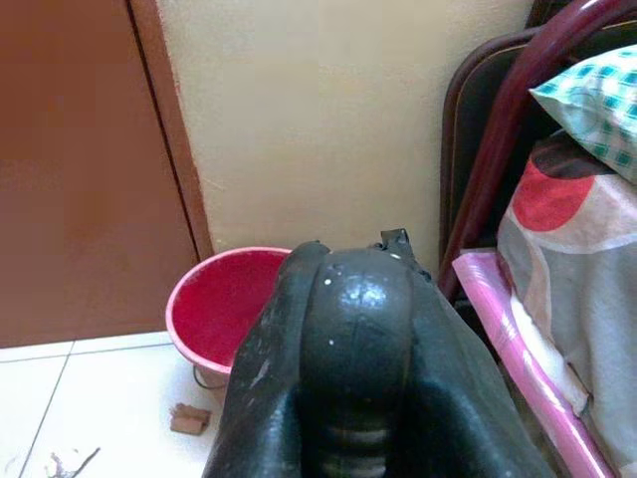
Please verify whether the lens is less than 2m from point x=93, y=380. (yes/no) -> yes
Point x=286, y=242 is how far from the camera? Roughly is fine. -> About 0.81m from the camera.
Estimate the real-world distance between point x=435, y=264 and point x=529, y=237. Roughly is fine. -> Around 0.35m, point to point.
What's the distance to point x=52, y=405 from the camera position? Roughly is fine. -> Roughly 0.81m.
I want to know how far point x=51, y=425 is from the camera. Roughly is fine. -> Depth: 0.79m.
distance camera point x=435, y=264
Roughly is fine. -> Looks like 0.88m.
In this picture, how far from the camera is point x=475, y=291? Roughly is fine. -> 0.61m, roughly.
